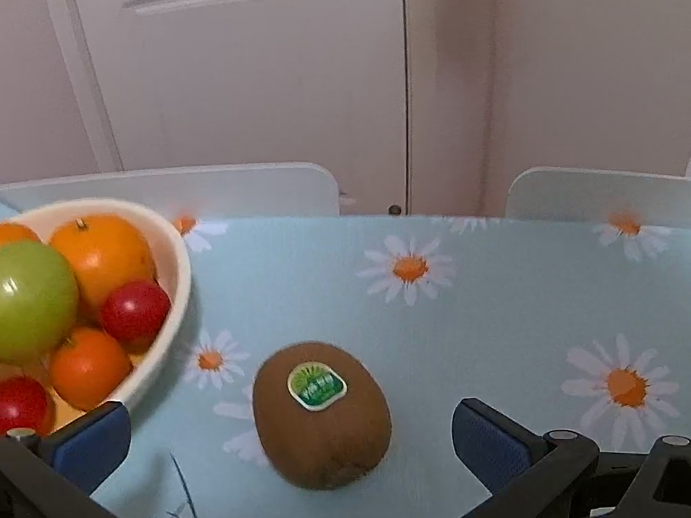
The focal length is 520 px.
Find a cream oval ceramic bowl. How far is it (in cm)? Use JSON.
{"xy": [177, 259], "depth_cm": 25.6}
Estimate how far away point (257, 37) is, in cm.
108.5
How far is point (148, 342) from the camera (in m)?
0.234
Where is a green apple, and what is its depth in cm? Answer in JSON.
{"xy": [21, 297], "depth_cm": 19.5}
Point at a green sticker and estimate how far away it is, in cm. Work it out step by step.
Position in the image: (318, 386)
Endpoints: (298, 402), (332, 369)
Size in the image = √((332 − 298)² + (402 − 369)²) = 47 px
Real size ≈ 1.8 cm
Distance from the camera = focal length × real size / size in the image = 520 × 1.8 / 47 = 19.9 cm
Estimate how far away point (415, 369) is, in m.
0.233
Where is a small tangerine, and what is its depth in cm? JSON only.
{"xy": [90, 367], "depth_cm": 21.2}
